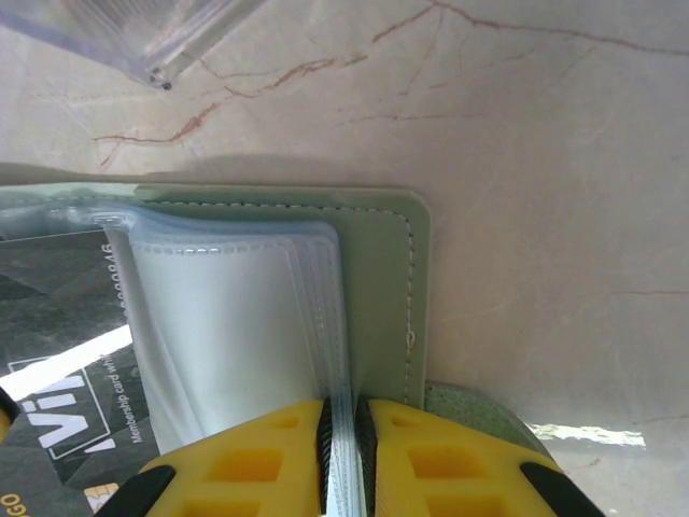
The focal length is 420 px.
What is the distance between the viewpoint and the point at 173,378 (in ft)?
0.32

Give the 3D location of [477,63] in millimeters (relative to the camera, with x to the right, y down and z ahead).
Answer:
(20, -29, 62)

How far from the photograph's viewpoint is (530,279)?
0.242 feet

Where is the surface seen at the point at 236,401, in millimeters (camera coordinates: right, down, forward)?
(-23, 31, 94)

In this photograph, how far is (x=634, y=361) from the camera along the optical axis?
0.247 feet

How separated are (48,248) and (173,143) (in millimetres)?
37

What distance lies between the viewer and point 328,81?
0.07m

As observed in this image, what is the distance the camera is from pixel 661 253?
0.07 metres

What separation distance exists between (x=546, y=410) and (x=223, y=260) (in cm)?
7.1

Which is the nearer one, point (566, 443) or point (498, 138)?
point (498, 138)

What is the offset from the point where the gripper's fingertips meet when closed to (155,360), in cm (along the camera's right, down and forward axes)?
(-4.3, -1.2, 0.2)

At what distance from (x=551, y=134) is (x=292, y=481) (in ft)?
0.21

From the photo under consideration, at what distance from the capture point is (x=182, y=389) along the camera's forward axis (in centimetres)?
9.7

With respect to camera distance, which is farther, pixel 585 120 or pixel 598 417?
pixel 598 417

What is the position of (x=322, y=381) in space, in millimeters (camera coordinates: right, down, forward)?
(-4, 25, 88)

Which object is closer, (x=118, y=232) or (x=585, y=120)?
(x=585, y=120)

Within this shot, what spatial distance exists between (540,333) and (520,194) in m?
0.03

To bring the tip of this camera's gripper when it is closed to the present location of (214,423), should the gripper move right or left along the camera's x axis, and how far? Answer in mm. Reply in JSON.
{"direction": "left", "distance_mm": 31}

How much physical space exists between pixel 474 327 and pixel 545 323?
12 mm

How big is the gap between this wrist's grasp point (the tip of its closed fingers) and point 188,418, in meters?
0.04

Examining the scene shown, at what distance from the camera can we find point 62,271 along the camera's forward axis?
0.09 m

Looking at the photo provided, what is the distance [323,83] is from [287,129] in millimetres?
10

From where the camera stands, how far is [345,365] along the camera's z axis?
86 millimetres

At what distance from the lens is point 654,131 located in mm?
60
